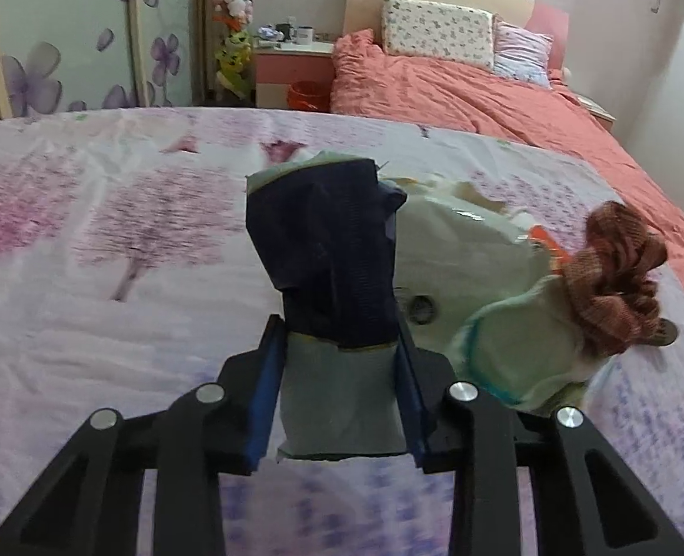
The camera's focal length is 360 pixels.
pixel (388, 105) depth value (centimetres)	110
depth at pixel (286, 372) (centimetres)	11
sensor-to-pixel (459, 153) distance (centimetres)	36
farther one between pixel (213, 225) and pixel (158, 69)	pixel (158, 69)
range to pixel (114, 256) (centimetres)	21
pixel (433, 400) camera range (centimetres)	8
